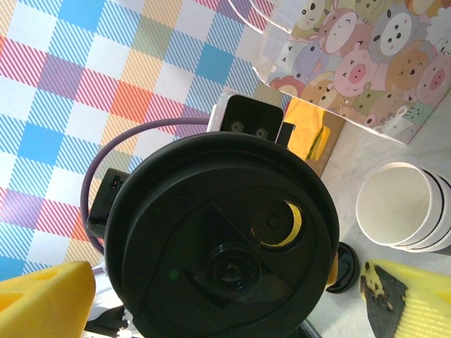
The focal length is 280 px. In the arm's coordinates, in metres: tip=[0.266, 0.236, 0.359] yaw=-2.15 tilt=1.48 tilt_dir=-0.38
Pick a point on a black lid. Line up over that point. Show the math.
Black lid: pixel (201, 215)
Where the gripper would land: (226, 274)
Gap right in the picture ≈ 0.015 m (measured in the arm's xy plane; from this camera angle, the point appears left of the landing spot)
Gap up in the picture ≈ 0.008 m
Picture right, in the arm's axes = (cos(yaw), sin(yaw)) = (cos(-2.15), sin(-2.15)) = (-0.547, -0.837)
Picture up, in the arm's axes = (-sin(yaw), cos(yaw)) = (0.837, -0.547)
Move = gap right · picture right + gap up · picture up = 0.015 · (-0.547, -0.837) + 0.008 · (0.837, -0.547) = (-0.002, -0.017) m
Target = tip + move = (0.266, 0.236) + (-0.002, -0.017) = (0.264, 0.219) m
Distance to move = √((-0.002)² + (-0.017)²) = 0.017 m
Lined up before moving (within 0.02 m)? 0.017 < 0.02, so yes
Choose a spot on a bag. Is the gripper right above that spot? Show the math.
Bag: pixel (368, 61)
Where the gripper would land: (226, 274)
Gap right in the picture ≈ 0.054 m
Gap up in the picture ≈ 0.328 m
Picture right, in the arm's axes = (cos(yaw), sin(yaw)) = (cos(-2.15), sin(-2.15)) = (-0.547, -0.837)
Picture up, in the arm's axes = (-sin(yaw), cos(yaw)) = (0.837, -0.547)
Move = gap right · picture right + gap up · picture up = 0.054 · (-0.547, -0.837) + 0.328 · (0.837, -0.547) = (0.245, -0.225) m
Target = tip + move = (0.266, 0.236) + (0.245, -0.225) = (0.511, 0.011) m
Distance to move = √(0.245² + (-0.225)²) = 0.333 m
Lined up (within 0.02 m)? 0.333 ≥ 0.02, so no
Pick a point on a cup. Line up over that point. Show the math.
Cup: pixel (399, 207)
Where the gripper would land: (226, 274)
Gap right in the picture ≈ -0.051 m (measured in the arm's xy plane; from this camera angle, the point appears right of the landing spot)
Gap up in the picture ≈ 0.178 m
Picture right, in the arm's axes = (cos(yaw), sin(yaw)) = (cos(-2.15), sin(-2.15)) = (-0.547, -0.837)
Picture up, in the arm's axes = (-sin(yaw), cos(yaw)) = (0.837, -0.547)
Move = gap right · picture right + gap up · picture up = -0.051 · (-0.547, -0.837) + 0.178 · (0.837, -0.547) = (0.177, -0.055) m
Target = tip + move = (0.266, 0.236) + (0.177, -0.055) = (0.443, 0.181) m
Distance to move = √(0.177² + (-0.055)²) = 0.185 m
Lined up before moving (within 0.02 m)? 0.185 ≥ 0.02, so no
